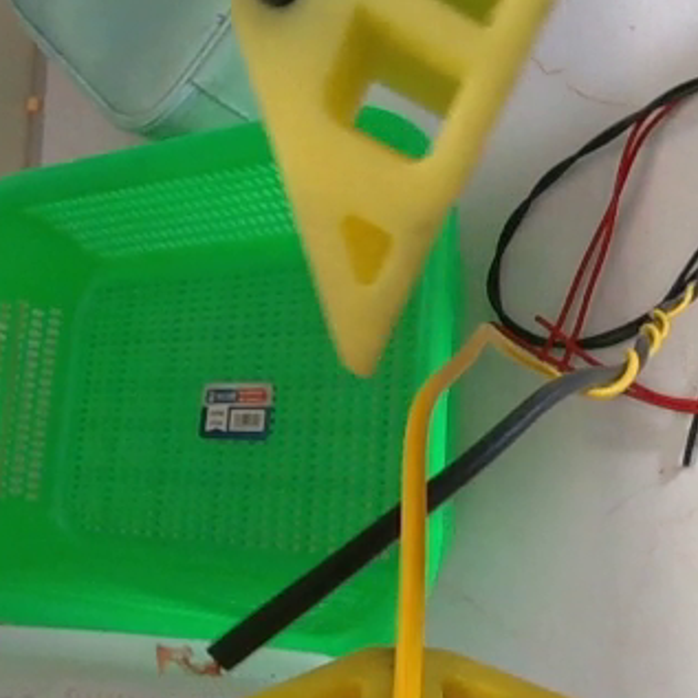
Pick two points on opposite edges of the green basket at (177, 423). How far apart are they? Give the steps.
Real size ≈ 25.6 cm
Edge pixels: (158, 634), (205, 135)
Size in pixels = sqrt((205 - 158)^2 + (634 - 135)^2) = 501 px
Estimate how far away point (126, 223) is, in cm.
54.7
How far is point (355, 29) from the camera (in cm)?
7.2
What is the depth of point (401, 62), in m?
0.074
